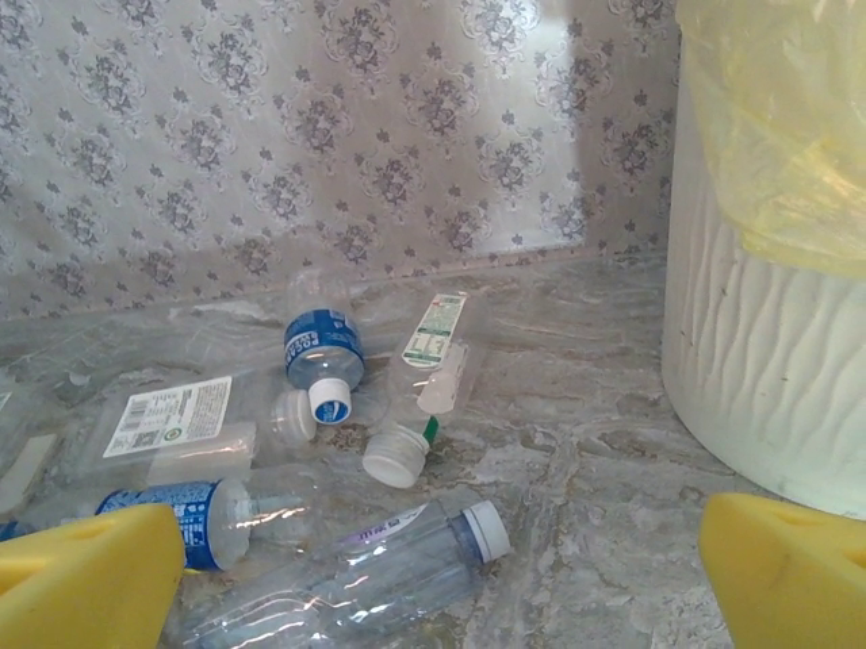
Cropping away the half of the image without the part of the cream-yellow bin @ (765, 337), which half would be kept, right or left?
right
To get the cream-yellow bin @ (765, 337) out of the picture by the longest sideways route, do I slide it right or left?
left
